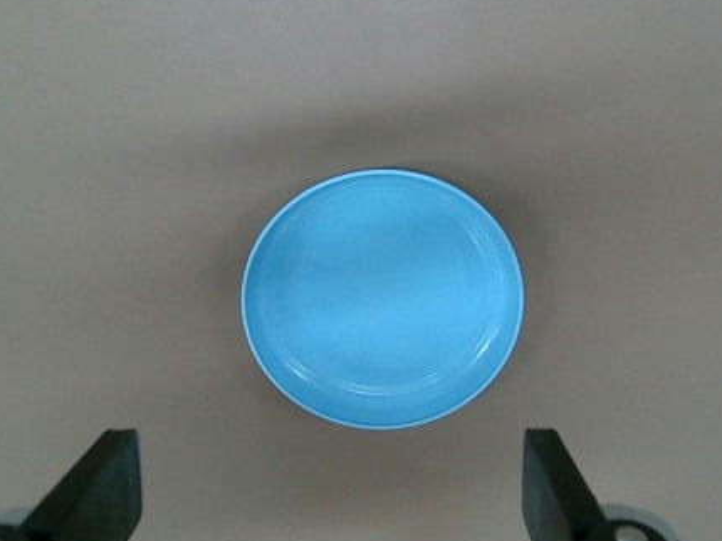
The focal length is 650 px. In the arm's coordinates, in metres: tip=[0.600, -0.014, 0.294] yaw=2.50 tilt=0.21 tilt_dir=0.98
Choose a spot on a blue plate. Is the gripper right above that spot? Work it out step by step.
Blue plate: pixel (381, 283)
Going straight down, the gripper lands at: (354, 160)
Offset right in the picture ≈ 0.018 m
Offset up in the picture ≈ -0.089 m
Picture right, in the arm's axes = (cos(yaw), sin(yaw)) = (cos(2.50), sin(2.50)) = (-0.801, 0.598)
Picture up, in the arm's axes = (-sin(yaw), cos(yaw)) = (-0.598, -0.801)
Move = offset right * picture right + offset up * picture up = 0.018 * (-0.801, 0.598) + (-0.089) * (-0.598, -0.801) = (0.039, 0.082) m
Goal = tip + move = (0.600, -0.014) + (0.039, 0.082) = (0.639, 0.068) m
Distance to move = sqrt(0.039^2 + 0.082^2) = 0.091 m
Lined up (within 0.02 m)? 0.091 >= 0.02, so no
